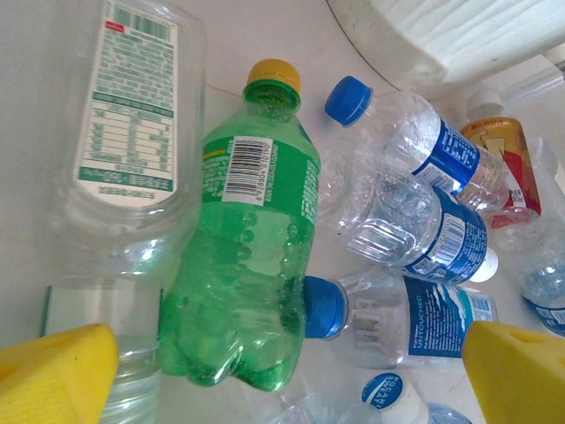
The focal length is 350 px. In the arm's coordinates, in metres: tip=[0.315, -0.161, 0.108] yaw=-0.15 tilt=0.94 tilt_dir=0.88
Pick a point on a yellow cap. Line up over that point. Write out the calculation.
Yellow cap: pixel (275, 72)
Where the gripper would land: (223, 337)
Error right in the picture ≈ 0.026 m
Error up in the picture ≈ 0.131 m
Picture right, in the arm's axes = (cos(yaw), sin(yaw)) = (cos(-0.15), sin(-0.15)) = (0.989, -0.149)
Picture up, in the arm's axes = (-sin(yaw), cos(yaw)) = (0.149, 0.989)
Move = error right × picture right + error up × picture up = 0.026 × (0.989, -0.149) + 0.131 × (0.149, 0.989) = (0.045, 0.126) m
Target = tip + move = (0.315, -0.161) + (0.045, 0.126) = (0.360, -0.035) m
Length of the move = √(0.045² + 0.126²) = 0.134 m
Lined up before the move (within 0.02 m)? 0.134 ≥ 0.02, so no
